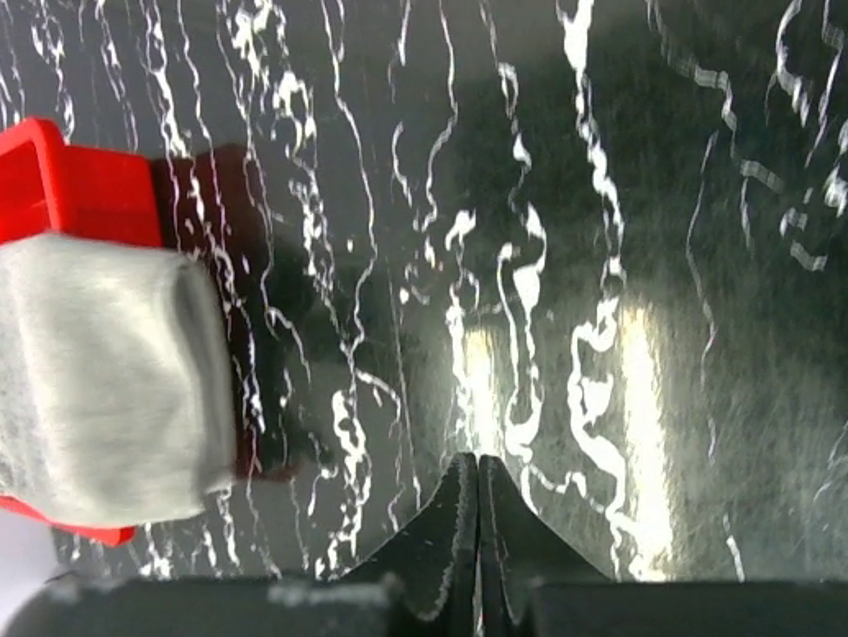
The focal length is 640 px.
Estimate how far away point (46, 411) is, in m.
0.396
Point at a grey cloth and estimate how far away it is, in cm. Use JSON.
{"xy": [94, 414], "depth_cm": 40.2}
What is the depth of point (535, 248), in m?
0.302
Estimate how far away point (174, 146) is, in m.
0.454
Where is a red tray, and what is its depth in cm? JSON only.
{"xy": [25, 184], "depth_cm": 52.2}
